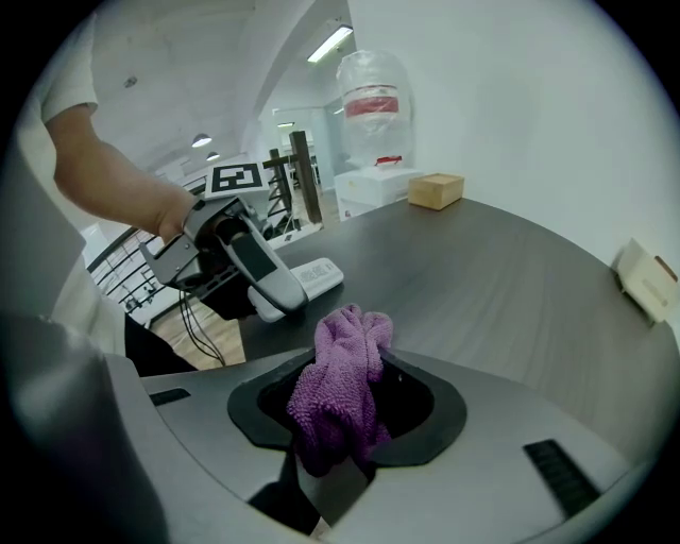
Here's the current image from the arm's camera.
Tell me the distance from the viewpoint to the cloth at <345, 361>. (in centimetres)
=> Depth: 7.8 centimetres.
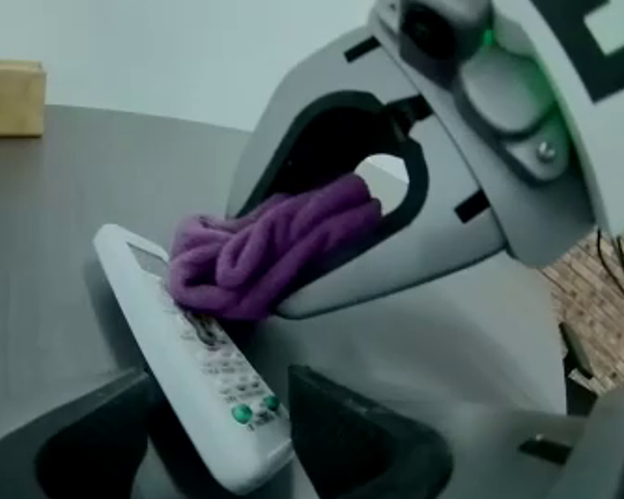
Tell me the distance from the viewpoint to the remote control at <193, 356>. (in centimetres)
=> Depth: 9.0 centimetres.
